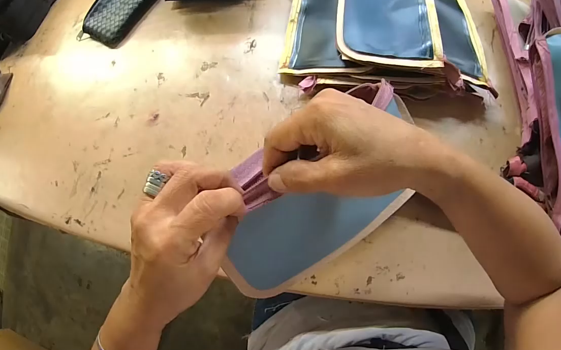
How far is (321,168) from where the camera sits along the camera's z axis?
169 millimetres

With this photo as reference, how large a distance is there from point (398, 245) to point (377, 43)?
220 millimetres

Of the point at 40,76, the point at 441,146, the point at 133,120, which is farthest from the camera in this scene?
the point at 40,76

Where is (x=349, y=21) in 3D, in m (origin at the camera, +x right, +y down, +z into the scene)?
(0.084, -0.183, 0.335)

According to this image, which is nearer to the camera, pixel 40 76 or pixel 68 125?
pixel 68 125

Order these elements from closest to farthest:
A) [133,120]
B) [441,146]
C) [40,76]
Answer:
[441,146]
[133,120]
[40,76]

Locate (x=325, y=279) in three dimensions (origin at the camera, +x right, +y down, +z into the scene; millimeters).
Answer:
(47, 106, 305)

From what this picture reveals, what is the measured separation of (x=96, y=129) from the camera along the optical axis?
0.390m

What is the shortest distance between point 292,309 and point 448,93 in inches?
13.56

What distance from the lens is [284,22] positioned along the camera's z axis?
39.8cm

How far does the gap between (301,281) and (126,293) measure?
6.89 inches

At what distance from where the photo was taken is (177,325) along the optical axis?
999mm

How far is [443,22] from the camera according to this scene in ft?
1.086

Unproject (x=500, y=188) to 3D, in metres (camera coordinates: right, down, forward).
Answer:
(0.145, 0.009, 0.167)

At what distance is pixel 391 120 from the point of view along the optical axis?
0.167m

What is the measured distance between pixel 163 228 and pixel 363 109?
0.130 meters

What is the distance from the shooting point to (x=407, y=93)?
0.333 metres

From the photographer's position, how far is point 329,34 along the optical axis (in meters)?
0.354

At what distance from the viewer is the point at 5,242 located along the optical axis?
3.840 ft

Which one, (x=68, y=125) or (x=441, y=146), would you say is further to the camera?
(x=68, y=125)

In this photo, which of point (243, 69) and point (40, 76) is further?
point (40, 76)

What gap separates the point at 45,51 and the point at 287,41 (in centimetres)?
50.8

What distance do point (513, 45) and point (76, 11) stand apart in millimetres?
786
